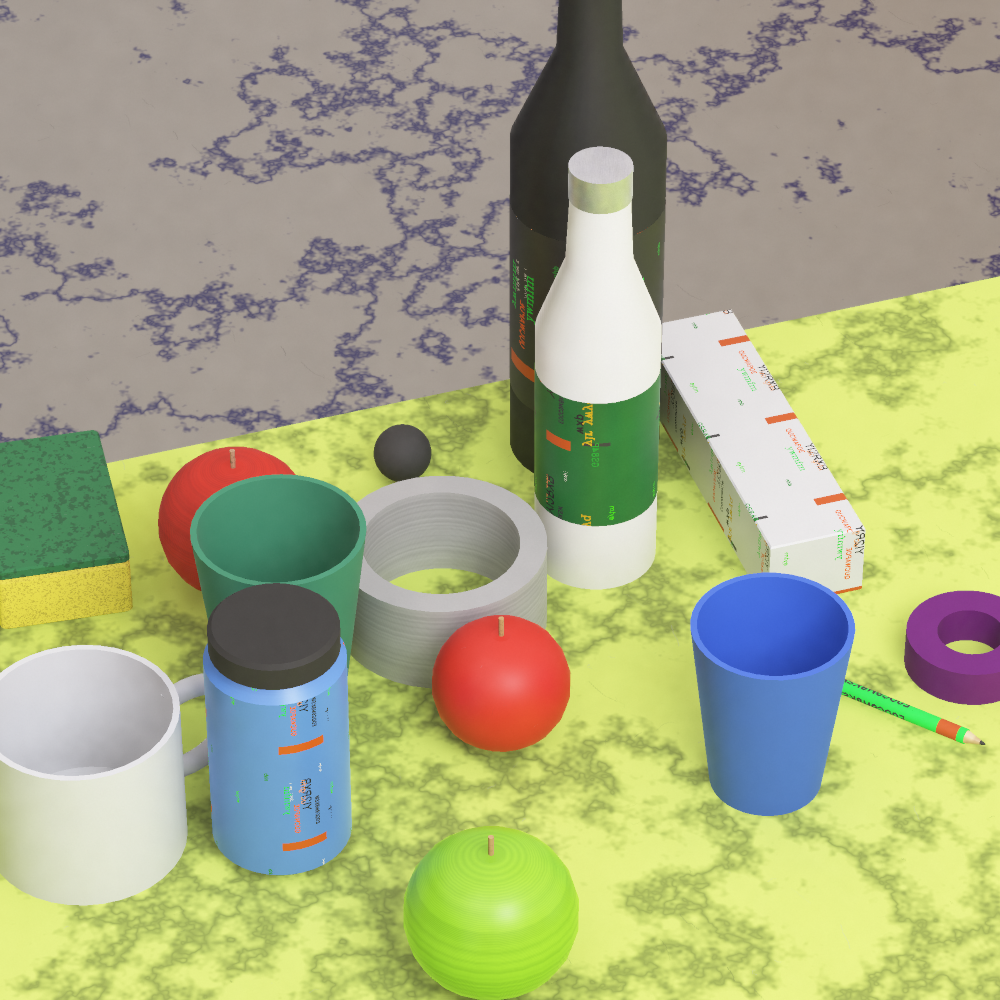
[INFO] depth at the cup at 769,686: 2.03 m
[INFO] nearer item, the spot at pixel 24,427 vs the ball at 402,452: The ball at 402,452
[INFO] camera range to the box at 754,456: 2.23 m
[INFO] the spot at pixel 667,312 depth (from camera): 3.76 m
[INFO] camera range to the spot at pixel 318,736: 2.01 m
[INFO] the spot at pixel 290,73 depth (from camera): 4.04 m
